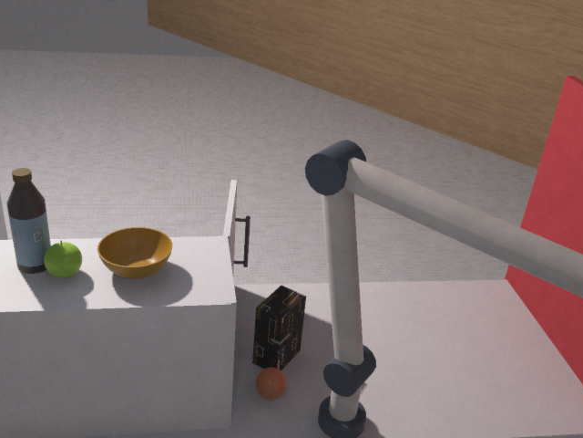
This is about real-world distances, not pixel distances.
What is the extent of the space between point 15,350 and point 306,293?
760 millimetres

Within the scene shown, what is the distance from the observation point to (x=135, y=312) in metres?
1.064

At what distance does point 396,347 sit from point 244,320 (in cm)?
36.3

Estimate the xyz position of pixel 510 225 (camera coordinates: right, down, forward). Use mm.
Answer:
(313, 10, 915)

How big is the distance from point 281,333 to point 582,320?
680 mm

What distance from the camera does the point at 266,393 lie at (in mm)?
1280

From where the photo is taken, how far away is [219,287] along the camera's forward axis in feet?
3.689

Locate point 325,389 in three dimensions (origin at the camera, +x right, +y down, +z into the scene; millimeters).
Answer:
(72, 360, 1351)

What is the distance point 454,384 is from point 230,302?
0.593 meters

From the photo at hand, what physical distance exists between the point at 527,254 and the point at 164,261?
0.594 metres

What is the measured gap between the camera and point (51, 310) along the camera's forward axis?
3.398ft

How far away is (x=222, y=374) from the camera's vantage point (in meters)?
1.167

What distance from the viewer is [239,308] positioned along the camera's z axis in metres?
1.559

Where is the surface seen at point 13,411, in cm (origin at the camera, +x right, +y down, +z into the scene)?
(-49.9, 34.5, 113.4)

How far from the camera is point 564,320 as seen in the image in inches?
58.91

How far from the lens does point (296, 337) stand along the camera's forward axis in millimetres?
1398

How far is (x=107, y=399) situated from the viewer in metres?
1.153
